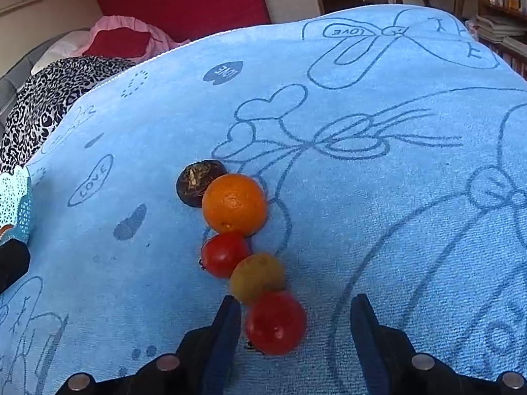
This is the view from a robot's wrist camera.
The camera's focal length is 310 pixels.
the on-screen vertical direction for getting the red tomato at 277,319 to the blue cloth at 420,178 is up
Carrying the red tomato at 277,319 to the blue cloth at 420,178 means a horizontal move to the right in the frame.
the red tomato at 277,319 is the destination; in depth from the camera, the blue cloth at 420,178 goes closer
